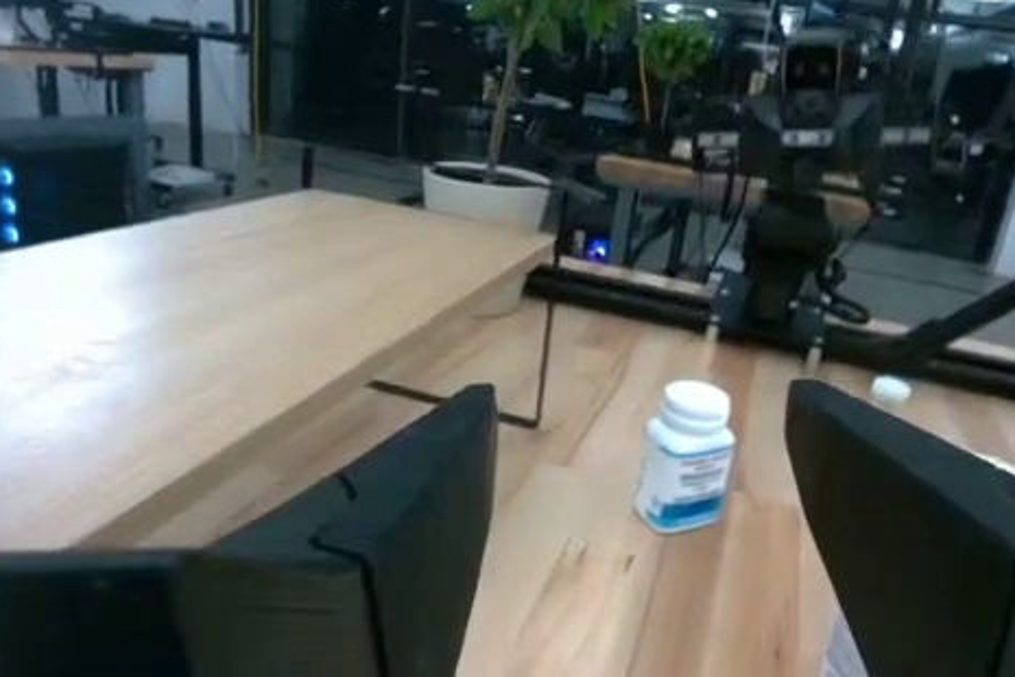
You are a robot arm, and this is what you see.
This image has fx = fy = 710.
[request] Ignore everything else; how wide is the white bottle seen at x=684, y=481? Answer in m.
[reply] Around 0.051 meters, I'd say.
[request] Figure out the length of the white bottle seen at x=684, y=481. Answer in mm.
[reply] About 92 millimeters, I think.
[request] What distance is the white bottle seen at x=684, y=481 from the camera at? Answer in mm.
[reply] That's 415 millimeters.
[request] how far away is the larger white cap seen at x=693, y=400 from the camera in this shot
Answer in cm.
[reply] Looks like 41.7 centimeters.
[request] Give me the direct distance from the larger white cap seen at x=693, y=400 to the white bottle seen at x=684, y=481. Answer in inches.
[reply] Approximately 1.9 inches.
